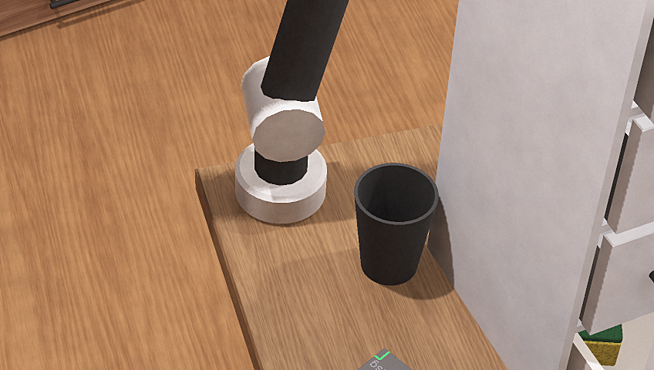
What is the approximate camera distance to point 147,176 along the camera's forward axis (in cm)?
253.5

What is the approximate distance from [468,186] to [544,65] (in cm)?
20.0

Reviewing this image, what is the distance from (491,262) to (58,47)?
64.60 inches

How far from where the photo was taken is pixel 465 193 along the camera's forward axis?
4.112 ft

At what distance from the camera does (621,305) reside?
1.139 meters

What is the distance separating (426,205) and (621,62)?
365mm

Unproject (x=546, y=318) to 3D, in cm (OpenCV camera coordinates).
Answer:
(16.6, 10.1, 118.0)

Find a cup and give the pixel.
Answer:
[393, 202]

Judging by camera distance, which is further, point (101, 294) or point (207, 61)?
point (207, 61)

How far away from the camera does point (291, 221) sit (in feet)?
4.499

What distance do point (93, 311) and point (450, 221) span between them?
114.4 centimetres

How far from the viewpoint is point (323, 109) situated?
265.9cm

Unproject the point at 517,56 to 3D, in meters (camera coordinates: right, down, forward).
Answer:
(0.134, -0.090, 1.099)

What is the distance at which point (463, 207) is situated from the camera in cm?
126.4

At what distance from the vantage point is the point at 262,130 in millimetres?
1293

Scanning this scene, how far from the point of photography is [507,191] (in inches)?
46.39

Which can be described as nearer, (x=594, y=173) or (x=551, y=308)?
(x=594, y=173)

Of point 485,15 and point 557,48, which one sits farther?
point 485,15
